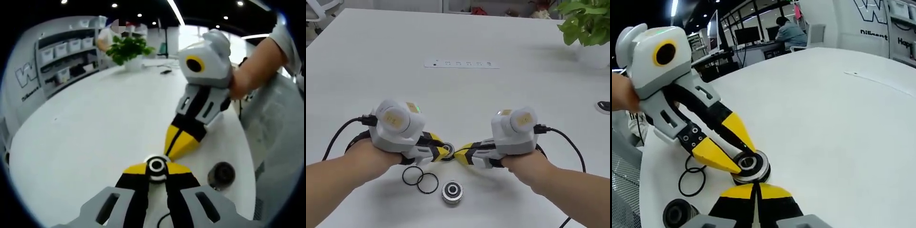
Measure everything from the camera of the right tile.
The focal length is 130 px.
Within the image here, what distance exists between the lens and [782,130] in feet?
0.626

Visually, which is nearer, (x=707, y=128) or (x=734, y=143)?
(x=734, y=143)

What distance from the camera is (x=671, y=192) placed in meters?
0.121

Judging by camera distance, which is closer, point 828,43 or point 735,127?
point 735,127

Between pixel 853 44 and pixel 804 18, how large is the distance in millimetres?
1519

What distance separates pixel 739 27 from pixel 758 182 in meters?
4.772

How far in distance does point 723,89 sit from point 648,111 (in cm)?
33.3

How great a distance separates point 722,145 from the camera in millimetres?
187

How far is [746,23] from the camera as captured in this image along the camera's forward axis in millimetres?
3618

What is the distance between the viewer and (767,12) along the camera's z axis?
10.071 feet

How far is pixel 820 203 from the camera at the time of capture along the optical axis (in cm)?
9.3

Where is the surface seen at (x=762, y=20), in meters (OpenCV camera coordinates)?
(0.028, -2.794, 3.283)

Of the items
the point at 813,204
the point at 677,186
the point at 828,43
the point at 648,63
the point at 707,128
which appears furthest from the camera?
the point at 828,43

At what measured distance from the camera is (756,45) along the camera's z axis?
2.134 metres

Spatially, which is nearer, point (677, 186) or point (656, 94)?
point (656, 94)

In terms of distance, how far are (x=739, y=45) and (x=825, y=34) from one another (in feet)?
5.741

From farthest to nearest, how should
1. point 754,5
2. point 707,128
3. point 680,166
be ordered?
point 754,5
point 707,128
point 680,166

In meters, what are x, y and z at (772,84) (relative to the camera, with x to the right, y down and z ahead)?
(0.024, -0.078, 0.354)

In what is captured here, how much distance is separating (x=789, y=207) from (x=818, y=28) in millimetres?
2049

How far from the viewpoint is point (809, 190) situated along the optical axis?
0.355 feet

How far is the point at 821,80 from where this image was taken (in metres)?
0.326

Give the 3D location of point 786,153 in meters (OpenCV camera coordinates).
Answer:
(0.027, 0.047, 0.153)

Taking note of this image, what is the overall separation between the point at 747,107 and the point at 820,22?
89.87 inches
